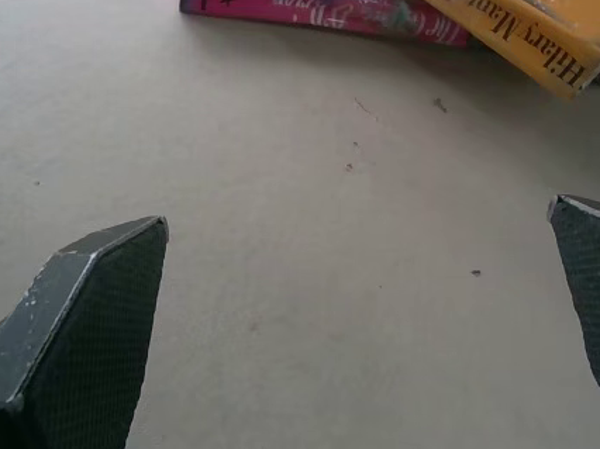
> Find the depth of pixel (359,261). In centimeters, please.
16.5 centimetres
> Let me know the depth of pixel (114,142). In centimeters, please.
16.8 centimetres
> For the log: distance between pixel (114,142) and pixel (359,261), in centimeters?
8.2 centimetres
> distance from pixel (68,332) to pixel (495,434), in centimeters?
11.6 centimetres
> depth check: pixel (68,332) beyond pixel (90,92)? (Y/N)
N
